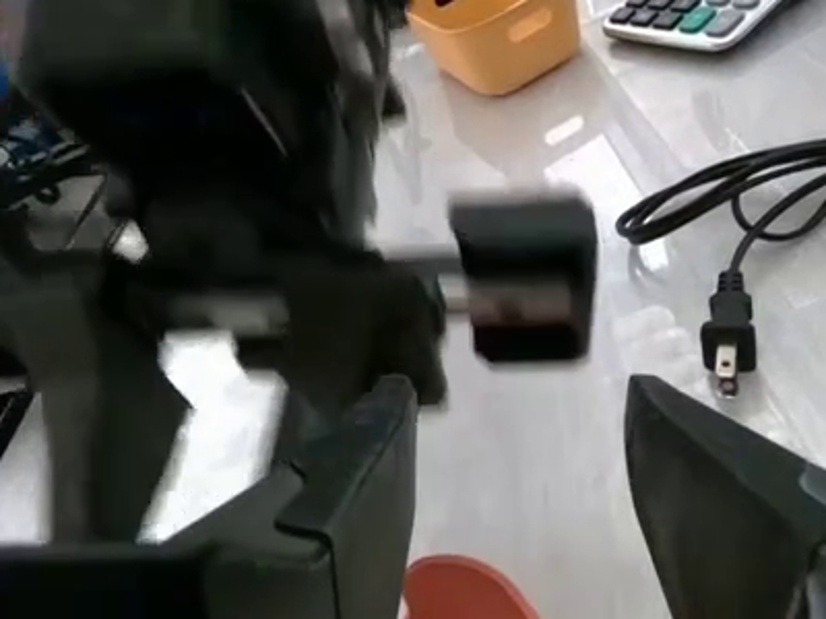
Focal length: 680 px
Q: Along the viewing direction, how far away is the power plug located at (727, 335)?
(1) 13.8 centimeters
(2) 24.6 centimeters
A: (2) 24.6 centimeters
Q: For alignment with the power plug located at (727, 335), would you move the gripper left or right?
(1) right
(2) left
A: (1) right
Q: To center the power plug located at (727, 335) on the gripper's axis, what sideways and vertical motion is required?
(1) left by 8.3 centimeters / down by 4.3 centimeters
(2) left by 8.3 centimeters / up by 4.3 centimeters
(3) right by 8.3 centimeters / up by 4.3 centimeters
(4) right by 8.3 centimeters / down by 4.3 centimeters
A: (4) right by 8.3 centimeters / down by 4.3 centimeters
